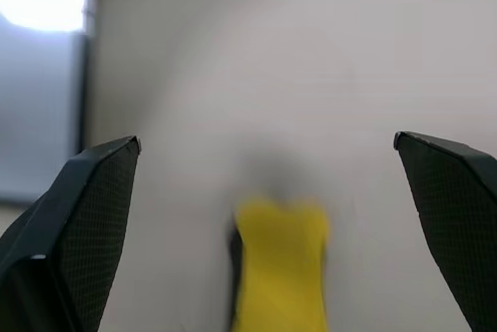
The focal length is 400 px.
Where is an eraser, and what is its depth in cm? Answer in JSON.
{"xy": [279, 277], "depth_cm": 15.0}
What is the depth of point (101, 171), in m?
0.076
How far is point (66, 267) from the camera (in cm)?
6.1
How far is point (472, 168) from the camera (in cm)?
7.4
